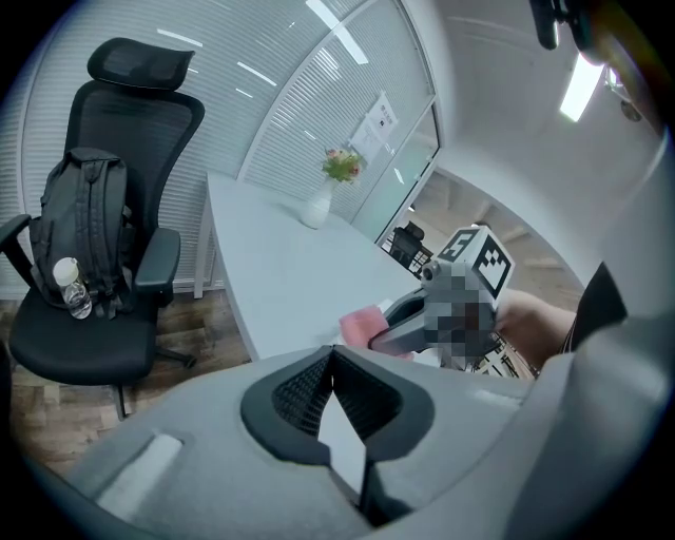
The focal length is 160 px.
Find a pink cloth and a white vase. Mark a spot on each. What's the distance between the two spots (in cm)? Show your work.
Pink cloth: pixel (362, 325), depth ≈ 17.6 cm
White vase: pixel (314, 212), depth ≈ 57.2 cm
Difference across the image ≈ 29.5 cm
Depth difference = 57.2 - 17.6 = 39.6 cm
Total distance = sqrt(difference across the image^2 + depth difference^2) = sqrt(29.5^2 + 39.6^2) = 49.4 cm
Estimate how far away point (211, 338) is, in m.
0.72
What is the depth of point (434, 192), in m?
3.40
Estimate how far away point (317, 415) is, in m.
0.08
